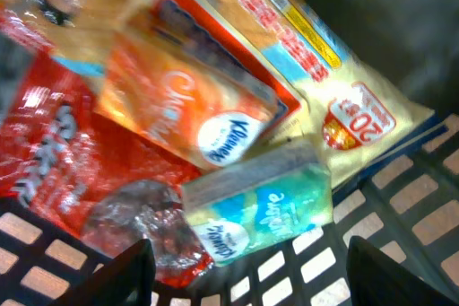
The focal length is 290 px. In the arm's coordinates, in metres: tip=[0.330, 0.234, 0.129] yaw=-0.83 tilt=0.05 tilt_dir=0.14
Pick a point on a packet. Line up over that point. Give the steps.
Packet: at (256, 203)
Going straight down, the gripper lands at: (249, 183)
Offset right in the image ≈ 0.004 m
Offset up in the image ≈ -0.009 m
Image right, in the arm's axes = (cos(yaw), sin(yaw)) = (cos(-0.83), sin(-0.83)) = (0.675, -0.738)
Image up, in the arm's axes = (-sin(yaw), cos(yaw)) = (0.738, 0.675)
Move = offset right × image right + offset up × image up = 0.004 × (0.675, -0.738) + (-0.009) × (0.738, 0.675) = (-0.004, -0.009) m
Goal = tip + move = (0.330, 0.234) + (-0.004, -0.009) = (0.326, 0.225) m
Distance to move = √((-0.004)² + (-0.009)²) = 0.010 m
Lined up already (within 0.02 m)? 0.010 < 0.02, so yes
